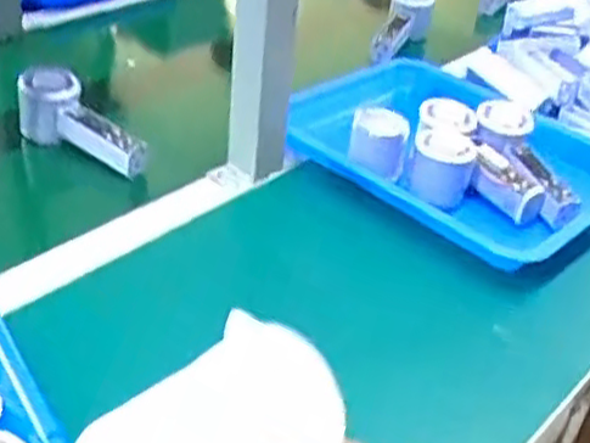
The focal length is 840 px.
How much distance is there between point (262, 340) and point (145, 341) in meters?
0.584

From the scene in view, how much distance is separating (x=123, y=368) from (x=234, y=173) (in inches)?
9.99

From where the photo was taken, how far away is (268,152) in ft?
2.616

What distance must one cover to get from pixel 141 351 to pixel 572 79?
1.808 ft

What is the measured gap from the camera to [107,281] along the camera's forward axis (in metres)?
0.844

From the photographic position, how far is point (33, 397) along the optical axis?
533mm

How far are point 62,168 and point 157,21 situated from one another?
544 mm

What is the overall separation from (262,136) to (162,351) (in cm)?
25.7

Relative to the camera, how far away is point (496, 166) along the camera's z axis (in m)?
0.778

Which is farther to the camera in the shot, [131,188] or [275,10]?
[131,188]

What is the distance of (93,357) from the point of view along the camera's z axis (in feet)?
2.927

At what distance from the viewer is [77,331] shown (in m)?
0.881

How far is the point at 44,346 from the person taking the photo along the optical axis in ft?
2.923

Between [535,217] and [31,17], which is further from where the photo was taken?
[31,17]

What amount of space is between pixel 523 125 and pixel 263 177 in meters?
0.260

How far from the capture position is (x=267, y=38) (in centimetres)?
70.4

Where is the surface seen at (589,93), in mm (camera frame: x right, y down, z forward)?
(325, -142, 929)

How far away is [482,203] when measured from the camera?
2.598ft

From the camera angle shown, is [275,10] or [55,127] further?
[55,127]

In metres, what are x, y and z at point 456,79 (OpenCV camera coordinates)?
(0.183, -0.160, 0.951)

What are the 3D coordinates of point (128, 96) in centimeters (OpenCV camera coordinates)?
(-33.2, -24.8, 168.5)

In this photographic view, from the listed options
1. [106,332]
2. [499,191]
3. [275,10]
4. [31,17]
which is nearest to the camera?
[275,10]

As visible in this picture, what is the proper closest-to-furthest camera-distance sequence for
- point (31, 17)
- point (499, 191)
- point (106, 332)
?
point (499, 191) → point (106, 332) → point (31, 17)
